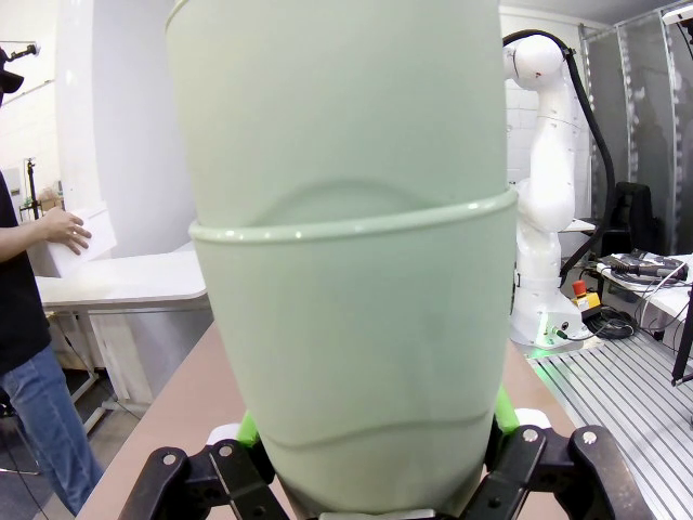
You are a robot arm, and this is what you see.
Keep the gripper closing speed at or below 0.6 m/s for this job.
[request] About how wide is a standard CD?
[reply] A standard CD is about 12 centimetres across.
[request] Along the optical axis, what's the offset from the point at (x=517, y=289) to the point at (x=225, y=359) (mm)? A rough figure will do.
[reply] -206 millimetres
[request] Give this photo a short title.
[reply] Gripper holding pale green stacked cups
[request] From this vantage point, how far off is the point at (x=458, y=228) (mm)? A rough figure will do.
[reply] 66 millimetres
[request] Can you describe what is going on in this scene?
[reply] A black gripper with green tips is holding pale green containers that look stacked together, filling the middle of the view. Behind them is a workspace with a white robot arm on the right, and a person in a dark shirt on the left beside a white table.
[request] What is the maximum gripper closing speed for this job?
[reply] The maximum gripper closing speed is 0.6 m/s.
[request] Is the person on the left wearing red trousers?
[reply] No, the person on the left is wearing blue jeans.
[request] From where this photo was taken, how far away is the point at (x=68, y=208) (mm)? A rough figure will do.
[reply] 1566 millimetres
